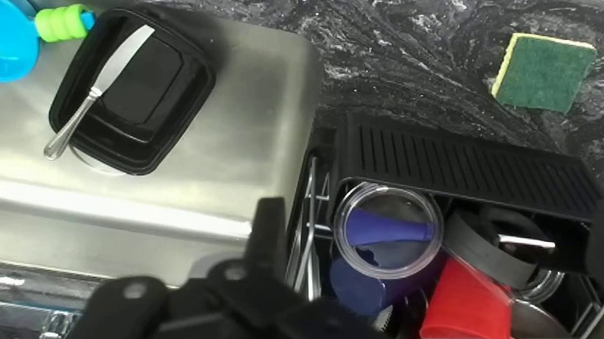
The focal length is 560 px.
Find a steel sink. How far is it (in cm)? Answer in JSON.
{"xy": [254, 117], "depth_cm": 76.6}
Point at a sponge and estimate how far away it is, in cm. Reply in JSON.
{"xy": [544, 73], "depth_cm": 56.9}
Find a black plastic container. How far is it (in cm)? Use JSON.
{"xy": [153, 89], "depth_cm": 73.5}
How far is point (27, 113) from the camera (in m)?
0.774
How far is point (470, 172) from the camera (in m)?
0.514
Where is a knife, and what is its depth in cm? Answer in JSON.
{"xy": [104, 83], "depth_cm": 71.6}
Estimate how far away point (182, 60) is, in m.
0.708
